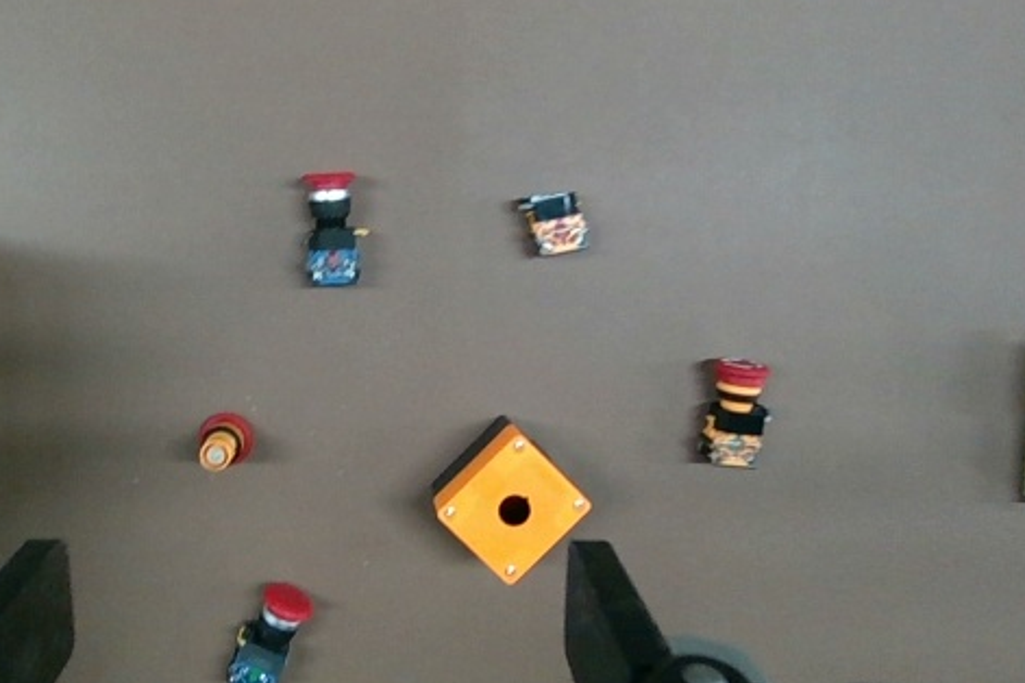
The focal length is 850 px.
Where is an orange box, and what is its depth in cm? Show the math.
Location: (505, 501)
Endpoints: (465, 542), (548, 459)
Size in the image = √((548 - 465)² + (542 - 459)²) = 117 px
Actual size ≈ 7.8 cm
Depth = focal length × actual size / size in the image = 850 × 7.8 / 117 = 56.7 cm
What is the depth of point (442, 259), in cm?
60.9
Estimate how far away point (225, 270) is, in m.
0.605
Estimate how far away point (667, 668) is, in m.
0.110
